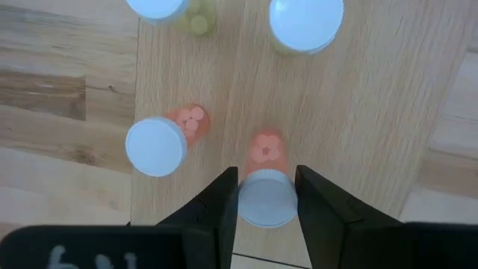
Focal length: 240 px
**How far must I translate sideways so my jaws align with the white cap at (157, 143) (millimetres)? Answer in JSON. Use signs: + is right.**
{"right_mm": -47}

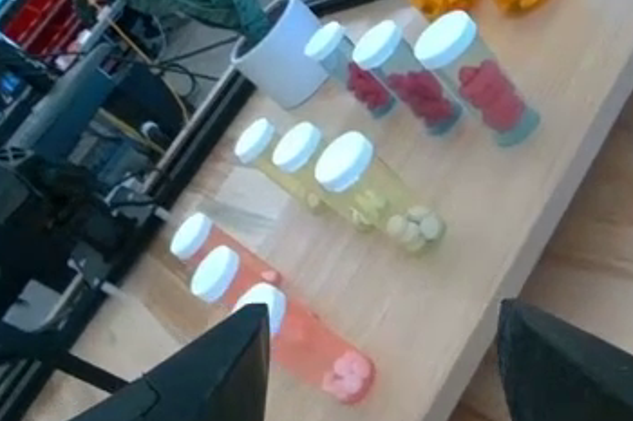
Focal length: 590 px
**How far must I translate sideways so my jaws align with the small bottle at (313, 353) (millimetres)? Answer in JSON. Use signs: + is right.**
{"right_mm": -17}

